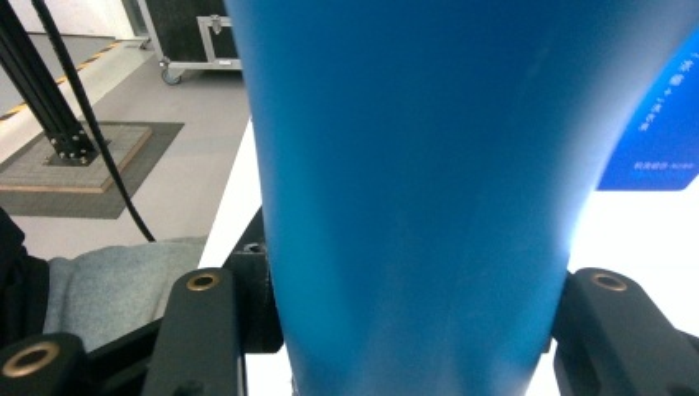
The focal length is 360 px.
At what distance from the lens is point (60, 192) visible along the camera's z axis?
1.249 meters

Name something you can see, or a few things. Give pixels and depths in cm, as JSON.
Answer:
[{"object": "bottle", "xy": [412, 165], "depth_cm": 4.5}]

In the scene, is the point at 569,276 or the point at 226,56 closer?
the point at 569,276

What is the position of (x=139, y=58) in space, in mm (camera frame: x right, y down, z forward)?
(-1261, -836, 2141)

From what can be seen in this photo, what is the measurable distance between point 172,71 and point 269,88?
2.190 m

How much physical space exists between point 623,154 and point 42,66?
1.517 m

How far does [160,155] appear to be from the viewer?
1447 millimetres

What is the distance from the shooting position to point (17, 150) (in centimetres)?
137.9

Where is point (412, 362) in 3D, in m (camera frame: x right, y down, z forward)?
(0.011, 0.029, 0.063)

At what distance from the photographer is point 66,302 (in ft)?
1.006

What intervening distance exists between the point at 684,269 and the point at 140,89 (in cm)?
219.9

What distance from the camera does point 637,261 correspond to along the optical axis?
0.794 ft

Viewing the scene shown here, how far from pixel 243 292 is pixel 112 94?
219.8 cm

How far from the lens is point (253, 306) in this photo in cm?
7.7

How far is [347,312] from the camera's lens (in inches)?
2.37

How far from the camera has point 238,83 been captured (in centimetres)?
194.6

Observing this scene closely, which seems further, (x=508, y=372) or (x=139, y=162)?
(x=139, y=162)
